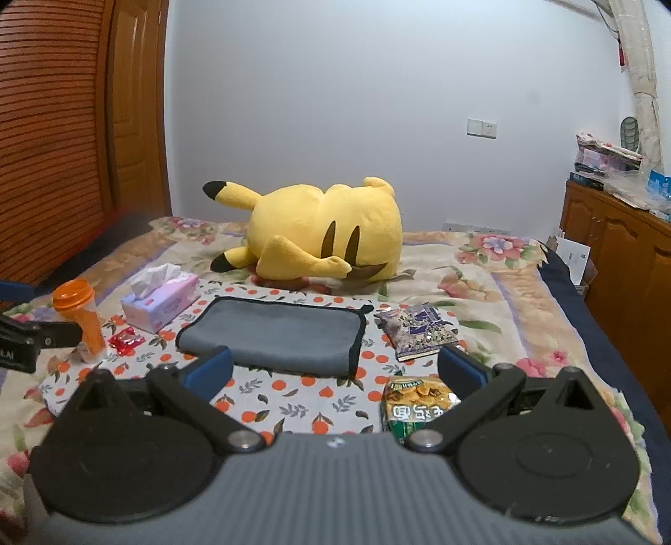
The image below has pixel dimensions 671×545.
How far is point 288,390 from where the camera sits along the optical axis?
1.350 feet

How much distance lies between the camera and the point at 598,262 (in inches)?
43.74

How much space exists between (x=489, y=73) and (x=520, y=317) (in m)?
1.439

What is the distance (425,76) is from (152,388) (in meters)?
1.776

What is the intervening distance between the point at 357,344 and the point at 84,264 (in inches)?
31.76

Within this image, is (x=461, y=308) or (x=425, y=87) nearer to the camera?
(x=461, y=308)

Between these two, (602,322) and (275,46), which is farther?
(275,46)

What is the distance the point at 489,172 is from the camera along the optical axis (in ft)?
4.980

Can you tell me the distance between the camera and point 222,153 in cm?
174.8

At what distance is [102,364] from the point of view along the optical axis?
16.03 inches

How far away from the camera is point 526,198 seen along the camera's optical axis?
1.527 metres

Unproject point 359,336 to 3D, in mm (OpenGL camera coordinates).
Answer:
(38, -100, -511)

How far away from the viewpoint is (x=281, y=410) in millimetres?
378

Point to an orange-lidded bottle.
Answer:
(81,321)

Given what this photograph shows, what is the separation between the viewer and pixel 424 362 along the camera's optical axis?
47.0 cm

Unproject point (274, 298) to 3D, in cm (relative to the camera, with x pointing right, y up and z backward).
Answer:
(-13.1, -4.8, -64.2)

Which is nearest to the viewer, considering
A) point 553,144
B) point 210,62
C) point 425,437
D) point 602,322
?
point 425,437

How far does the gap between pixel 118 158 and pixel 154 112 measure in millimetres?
439
